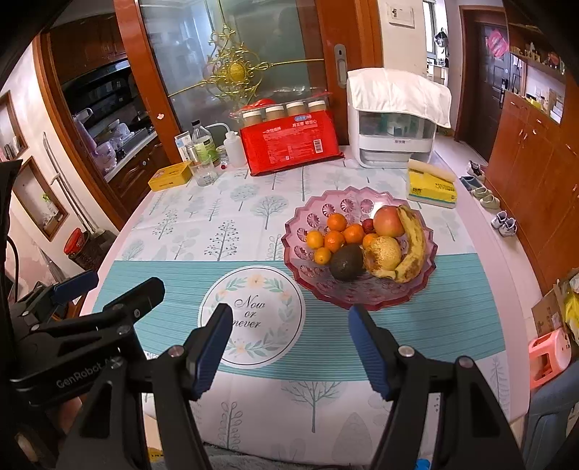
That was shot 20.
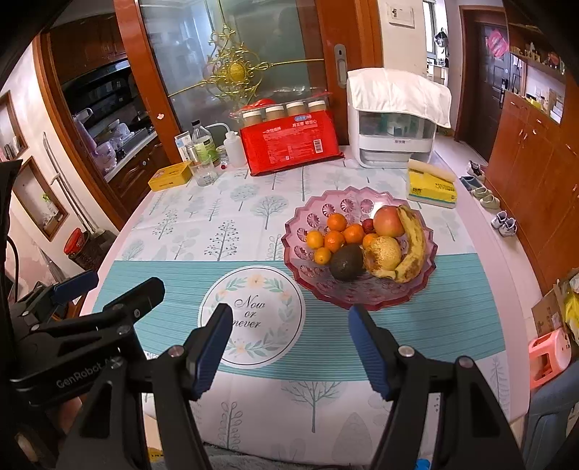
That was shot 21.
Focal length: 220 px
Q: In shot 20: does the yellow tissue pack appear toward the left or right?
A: Left.
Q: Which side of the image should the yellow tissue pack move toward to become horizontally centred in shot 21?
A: Right.
